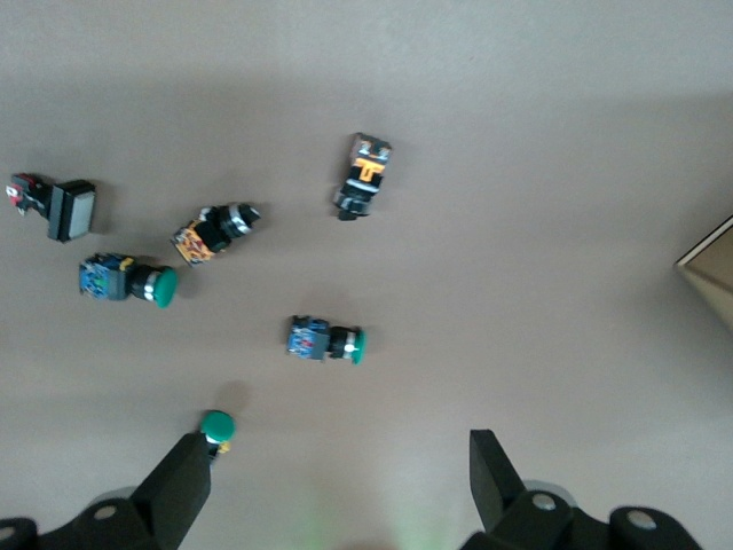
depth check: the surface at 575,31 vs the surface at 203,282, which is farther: Of the surface at 575,31 and the surface at 203,282, the one with the larger depth is the surface at 203,282.
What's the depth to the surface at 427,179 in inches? The scene depth at the surface at 427,179 is 16.4 in.
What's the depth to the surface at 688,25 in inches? The surface at 688,25 sits 14.9 in from the camera.
